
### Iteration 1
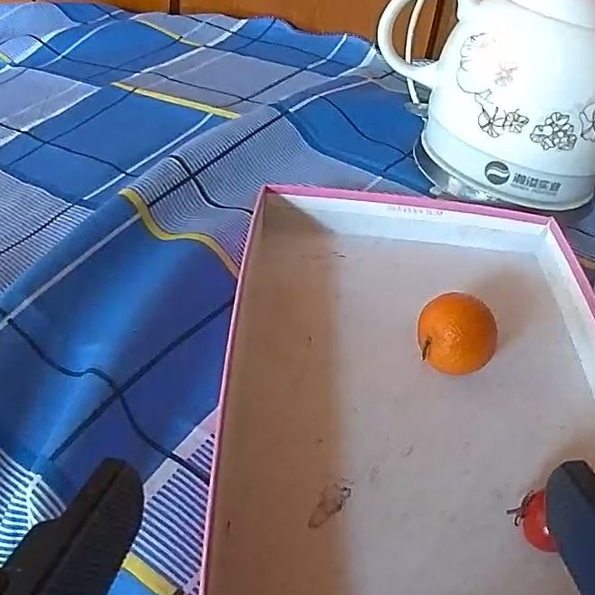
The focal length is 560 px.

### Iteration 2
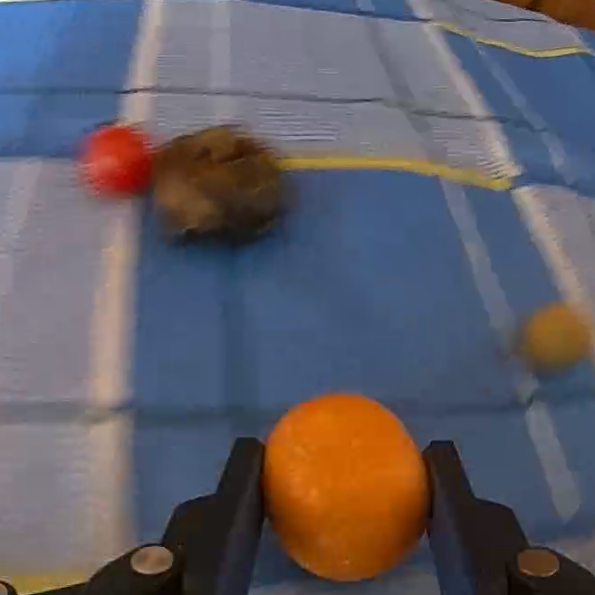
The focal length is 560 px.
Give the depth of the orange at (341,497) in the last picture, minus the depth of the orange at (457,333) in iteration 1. -148 millimeters
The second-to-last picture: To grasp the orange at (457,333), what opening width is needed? 39 millimeters
